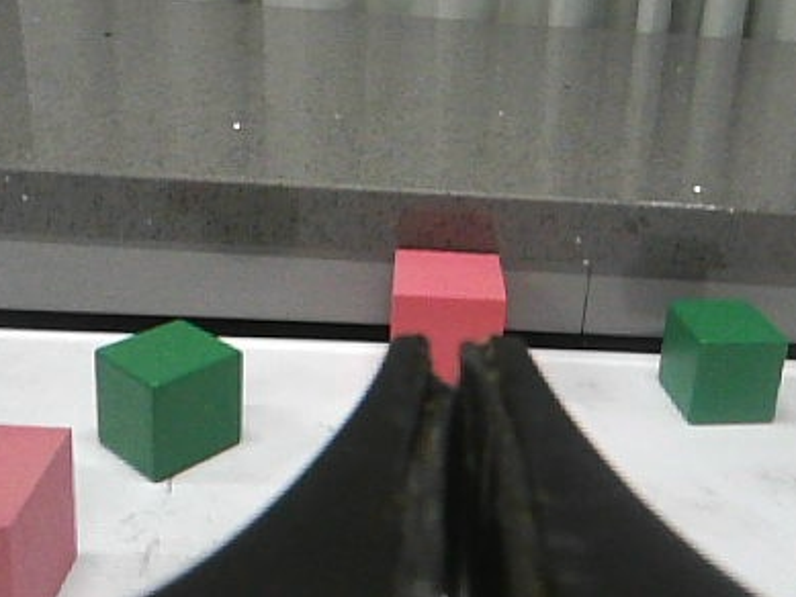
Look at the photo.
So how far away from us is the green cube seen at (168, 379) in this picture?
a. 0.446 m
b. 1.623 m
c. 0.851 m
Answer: a
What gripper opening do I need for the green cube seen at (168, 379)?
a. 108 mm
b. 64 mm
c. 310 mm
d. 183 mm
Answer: b
